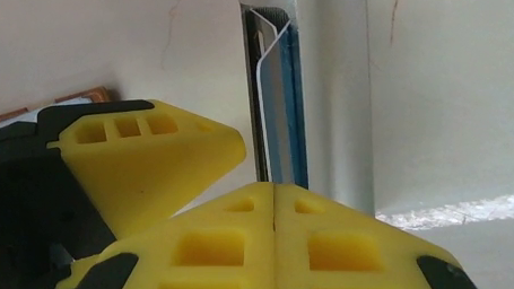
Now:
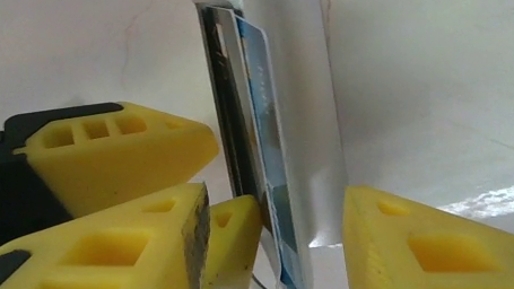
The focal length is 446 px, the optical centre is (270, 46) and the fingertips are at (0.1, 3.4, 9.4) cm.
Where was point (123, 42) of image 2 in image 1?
[166, 23]
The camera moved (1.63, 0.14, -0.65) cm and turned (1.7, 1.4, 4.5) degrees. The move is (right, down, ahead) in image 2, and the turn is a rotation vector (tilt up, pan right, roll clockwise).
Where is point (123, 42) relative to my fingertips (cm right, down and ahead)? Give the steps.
In image 1: (166, 23)
Lens distortion: small
Corrected for the turn = (166, 23) rotated by (-1.7, -1.4, -4.5) degrees = (154, 45)
Parallax in x = 154 − 123 = 31 px
Pixels from centre = 154 − 270 = -116 px
Depth = (focal length × move right − pixels from centre × move ahead) / parallax = (446 × 1.63 − (-116) × (-0.65)) / 31 = (726.98 − 75.4) / 31 = 651.58 / 31 = 21.0 cm
Right of the camera = (x − centre x) × depth / focal length = (123 − 270) × 21.0 / 446 = -6.9 cm
Down from the camera = (y − centre y) × depth / focal length = (42 − 46) × 21.0 / 446 = -0.2 cm
Offset = (right, down, depth) − fingertips = (-6.9, -0.2, 21.0) − (0.1, 3.4, 9.4) = (-7.0, -3.6, 11.6) cm
Between the fingers? no
